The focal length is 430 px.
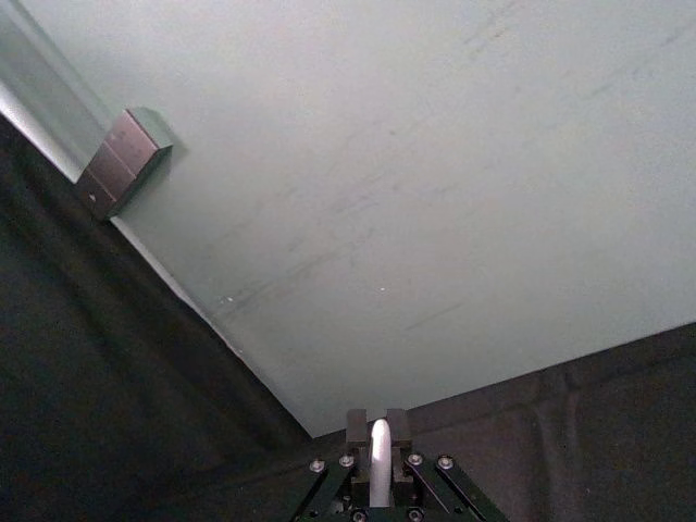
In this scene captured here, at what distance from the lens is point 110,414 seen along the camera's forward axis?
33.96 inches

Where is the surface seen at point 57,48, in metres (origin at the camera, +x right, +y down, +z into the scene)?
(-0.537, -0.395, 0.785)

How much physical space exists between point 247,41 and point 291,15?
0.282 ft

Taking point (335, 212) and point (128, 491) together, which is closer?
point (335, 212)

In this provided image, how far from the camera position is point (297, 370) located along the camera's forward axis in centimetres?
95.7

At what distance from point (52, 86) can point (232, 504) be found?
32.72 inches

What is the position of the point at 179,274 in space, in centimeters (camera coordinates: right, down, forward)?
(-37.3, 2.9, 95.2)

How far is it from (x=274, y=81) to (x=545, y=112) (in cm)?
40.2

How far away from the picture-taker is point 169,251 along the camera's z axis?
0.930m

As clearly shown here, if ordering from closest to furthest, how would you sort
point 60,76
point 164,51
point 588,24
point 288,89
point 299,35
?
point 588,24
point 299,35
point 288,89
point 164,51
point 60,76

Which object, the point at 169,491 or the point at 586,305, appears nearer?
the point at 586,305

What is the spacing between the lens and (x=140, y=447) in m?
0.881

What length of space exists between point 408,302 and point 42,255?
73.5cm

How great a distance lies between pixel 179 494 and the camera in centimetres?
69.3

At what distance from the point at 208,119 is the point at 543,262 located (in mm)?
606

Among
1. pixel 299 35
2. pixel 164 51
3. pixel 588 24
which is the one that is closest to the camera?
pixel 588 24

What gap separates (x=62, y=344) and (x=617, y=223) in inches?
39.20

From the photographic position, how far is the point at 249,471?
1.965 ft

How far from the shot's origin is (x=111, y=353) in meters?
0.884

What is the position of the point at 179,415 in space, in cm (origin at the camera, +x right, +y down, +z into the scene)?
(-36.5, 33.6, 92.7)

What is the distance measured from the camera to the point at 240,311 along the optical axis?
0.935 metres

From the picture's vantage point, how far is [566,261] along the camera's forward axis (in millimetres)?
644

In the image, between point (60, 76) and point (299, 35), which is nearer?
point (299, 35)
